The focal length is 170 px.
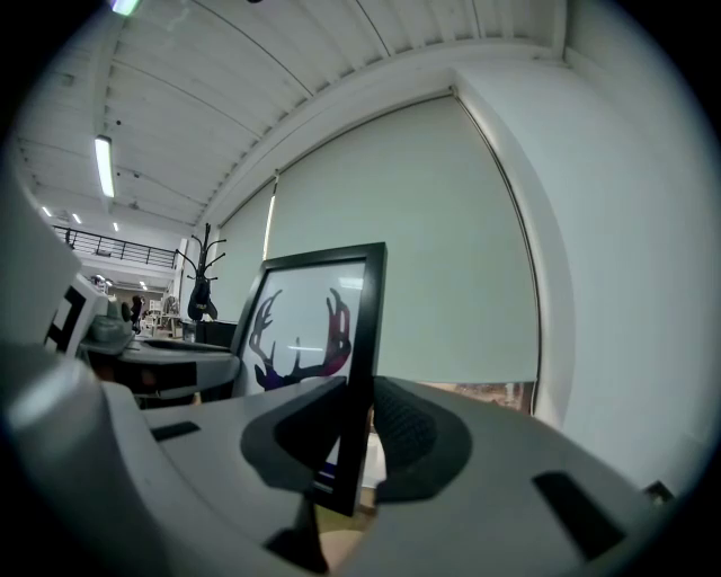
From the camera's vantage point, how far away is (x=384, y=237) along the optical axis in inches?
34.38

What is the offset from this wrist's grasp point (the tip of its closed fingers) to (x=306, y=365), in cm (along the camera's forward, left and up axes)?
(1.6, 3.7, -0.9)

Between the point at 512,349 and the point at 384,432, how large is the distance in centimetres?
74.7

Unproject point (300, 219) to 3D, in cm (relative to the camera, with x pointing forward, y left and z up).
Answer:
(123.1, 48.7, 52.6)

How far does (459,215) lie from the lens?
0.710m

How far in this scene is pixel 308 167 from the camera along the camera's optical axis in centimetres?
134.3

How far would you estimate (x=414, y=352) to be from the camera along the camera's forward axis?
0.710 meters

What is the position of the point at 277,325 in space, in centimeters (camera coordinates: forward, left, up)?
(14.3, 7.7, -3.5)

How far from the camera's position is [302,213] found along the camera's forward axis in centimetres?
123.1

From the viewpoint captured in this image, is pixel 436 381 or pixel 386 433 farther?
pixel 436 381

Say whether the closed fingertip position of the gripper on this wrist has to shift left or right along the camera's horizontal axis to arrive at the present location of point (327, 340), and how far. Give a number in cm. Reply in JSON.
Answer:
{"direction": "left", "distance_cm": 2.0}

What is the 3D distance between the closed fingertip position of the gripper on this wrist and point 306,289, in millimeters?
78

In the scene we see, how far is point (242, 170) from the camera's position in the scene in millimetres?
1577

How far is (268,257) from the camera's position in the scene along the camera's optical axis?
135.8cm

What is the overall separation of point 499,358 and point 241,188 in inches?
115.97

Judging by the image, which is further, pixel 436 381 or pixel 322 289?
pixel 436 381

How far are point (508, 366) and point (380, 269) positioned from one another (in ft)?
2.498

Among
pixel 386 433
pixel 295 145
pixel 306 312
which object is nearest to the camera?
pixel 386 433

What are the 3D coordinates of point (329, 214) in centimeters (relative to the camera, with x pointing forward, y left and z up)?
(108.9, 22.4, 48.7)

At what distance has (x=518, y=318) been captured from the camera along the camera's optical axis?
1.751 ft

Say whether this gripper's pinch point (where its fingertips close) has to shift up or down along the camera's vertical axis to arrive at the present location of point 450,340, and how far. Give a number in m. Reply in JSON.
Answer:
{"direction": "down", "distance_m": 0.175}

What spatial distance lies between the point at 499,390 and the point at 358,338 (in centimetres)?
92.2

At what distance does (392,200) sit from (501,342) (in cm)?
87.5

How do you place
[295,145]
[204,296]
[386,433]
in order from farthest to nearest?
[295,145] > [204,296] > [386,433]

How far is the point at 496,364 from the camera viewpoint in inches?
21.34

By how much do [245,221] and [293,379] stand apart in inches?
93.88

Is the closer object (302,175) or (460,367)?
(460,367)
